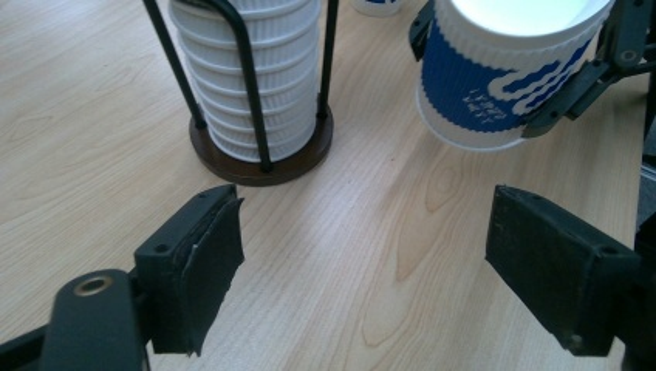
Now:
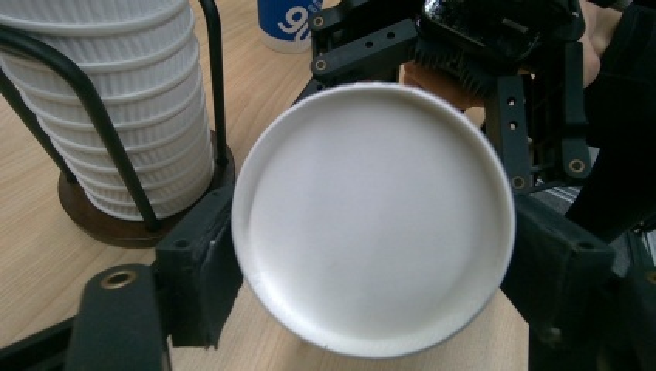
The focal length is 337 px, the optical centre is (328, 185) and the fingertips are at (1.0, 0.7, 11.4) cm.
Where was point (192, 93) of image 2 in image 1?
[313, 43]
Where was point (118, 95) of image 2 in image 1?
[260, 40]
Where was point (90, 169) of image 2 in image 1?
[224, 111]
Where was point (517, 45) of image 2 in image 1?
out of view
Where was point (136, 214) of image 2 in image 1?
[253, 155]
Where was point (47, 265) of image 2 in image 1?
[184, 194]
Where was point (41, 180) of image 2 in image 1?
[173, 125]
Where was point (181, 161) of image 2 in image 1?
[296, 108]
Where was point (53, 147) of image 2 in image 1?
[191, 93]
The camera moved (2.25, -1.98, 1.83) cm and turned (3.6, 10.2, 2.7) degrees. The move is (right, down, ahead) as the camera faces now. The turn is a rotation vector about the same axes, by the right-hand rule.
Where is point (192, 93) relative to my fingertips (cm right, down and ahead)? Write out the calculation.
In image 1: (313, 43)
Lens distortion: small
With the camera's turn undone = (313, 43) rotated by (-3.6, -10.2, -2.7) degrees = (247, 66)
Parallax in x = 247 - 192 = 55 px
Pixels from centre = 247 - 328 = -81 px
Depth = (focal length * move right - pixels from centre * move ahead) / parallax = (337 * 2.25 - (-81) * 1.83) / 55 = (758.25 - (-148.23)) / 55 = 906.48 / 55 = 16.5 cm
Right of the camera = (x - centre x) * depth / focal length = (192 - 328) * 16.5 / 337 = -6.7 cm
Down from the camera = (y - centre y) * depth / focal length = (93 - 185) * 16.5 / 337 = -4.5 cm
From the fingertips = (right, down, depth) - fingertips = (-6.7, -4.5, 16.5) - (1.0, 0.7, 11.4) = (-7.7, -5.2, 5.1) cm
Would closing now pinch that exact spot? no
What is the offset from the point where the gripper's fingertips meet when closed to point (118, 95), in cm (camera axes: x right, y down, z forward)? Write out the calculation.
In image 1: (260, 40)
Lens distortion: small
With the camera's turn undone = (260, 40) rotated by (-3.6, -10.2, -2.7) degrees = (190, 62)
Parallax in x = 190 - 118 = 72 px
Pixels from centre = 190 - 328 = -138 px
Depth = (focal length * move right - pixels from centre * move ahead) / parallax = (337 * 2.25 - (-138) * 1.83) / 72 = (758.25 - (-252.54)) / 72 = 1010.79 / 72 = 14.0 cm
Right of the camera = (x - centre x) * depth / focal length = (118 - 328) * 14.0 / 337 = -8.7 cm
Down from the camera = (y - centre y) * depth / focal length = (95 - 185) * 14.0 / 337 = -3.7 cm
From the fingertips = (right, down, depth) - fingertips = (-8.7, -3.7, 14.0) - (1.0, 0.7, 11.4) = (-9.7, -4.4, 2.6) cm
Would closing now pinch that exact spot? no
